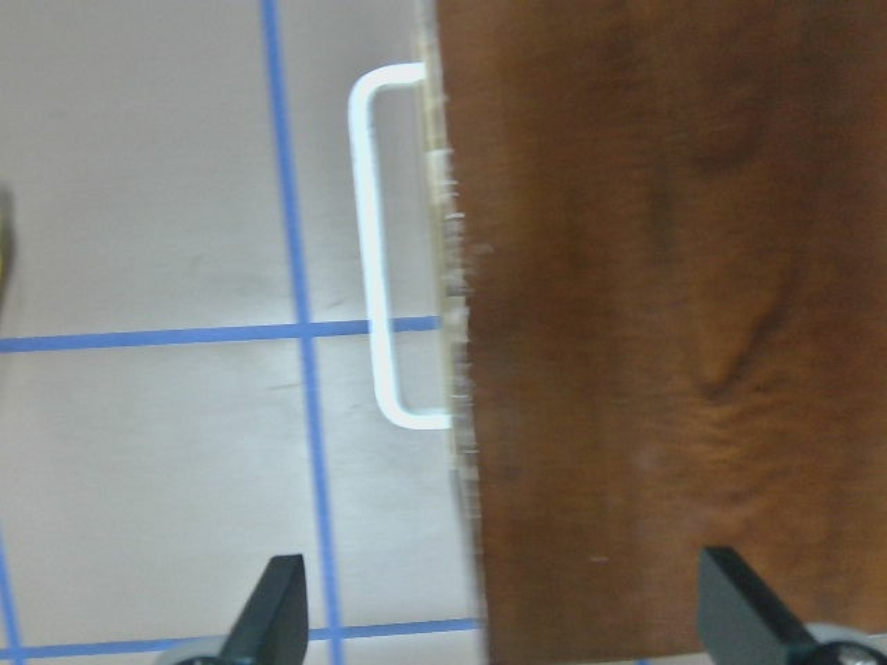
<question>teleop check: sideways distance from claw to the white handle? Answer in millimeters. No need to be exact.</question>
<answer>left 41 millimetres</answer>
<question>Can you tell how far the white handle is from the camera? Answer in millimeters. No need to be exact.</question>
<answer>around 409 millimetres</answer>
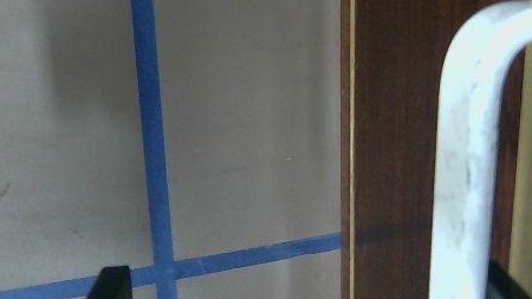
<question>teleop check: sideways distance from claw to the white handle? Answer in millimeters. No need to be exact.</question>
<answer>right 42 millimetres</answer>
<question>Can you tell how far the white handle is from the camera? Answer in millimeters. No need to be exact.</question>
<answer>around 126 millimetres</answer>
